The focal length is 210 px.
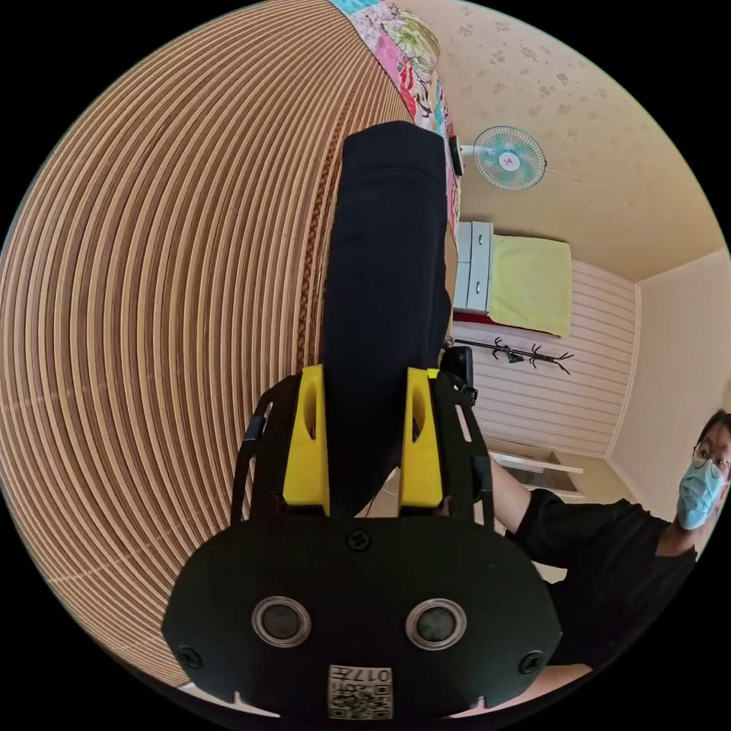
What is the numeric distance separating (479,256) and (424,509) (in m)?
1.924

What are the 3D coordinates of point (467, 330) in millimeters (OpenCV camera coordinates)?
(951, -406, 1914)

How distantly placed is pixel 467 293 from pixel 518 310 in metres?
0.497

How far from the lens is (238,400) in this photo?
4.00 inches

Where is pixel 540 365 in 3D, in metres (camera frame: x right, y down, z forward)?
(1.658, -0.078, 1.676)

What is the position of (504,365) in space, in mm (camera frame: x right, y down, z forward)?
(1311, -71, 1825)

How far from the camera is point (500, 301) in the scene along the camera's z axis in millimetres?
1568

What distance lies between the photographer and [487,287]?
4.822 ft

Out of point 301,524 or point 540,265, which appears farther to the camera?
point 540,265

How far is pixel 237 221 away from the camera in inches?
2.91

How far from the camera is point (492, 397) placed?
191.2cm

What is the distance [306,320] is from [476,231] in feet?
6.405

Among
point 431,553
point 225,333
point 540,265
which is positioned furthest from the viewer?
point 540,265

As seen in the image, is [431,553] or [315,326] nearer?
[431,553]

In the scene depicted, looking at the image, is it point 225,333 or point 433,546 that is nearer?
point 433,546

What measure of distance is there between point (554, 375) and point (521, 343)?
49.6 centimetres

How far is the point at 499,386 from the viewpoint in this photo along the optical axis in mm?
1870

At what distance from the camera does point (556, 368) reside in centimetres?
161.2

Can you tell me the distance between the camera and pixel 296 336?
5.12 inches

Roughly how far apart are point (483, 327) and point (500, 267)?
0.577m

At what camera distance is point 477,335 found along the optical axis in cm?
187.1

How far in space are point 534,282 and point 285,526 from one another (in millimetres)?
2144

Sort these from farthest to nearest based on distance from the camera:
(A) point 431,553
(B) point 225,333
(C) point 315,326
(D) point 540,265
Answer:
(D) point 540,265
(C) point 315,326
(B) point 225,333
(A) point 431,553
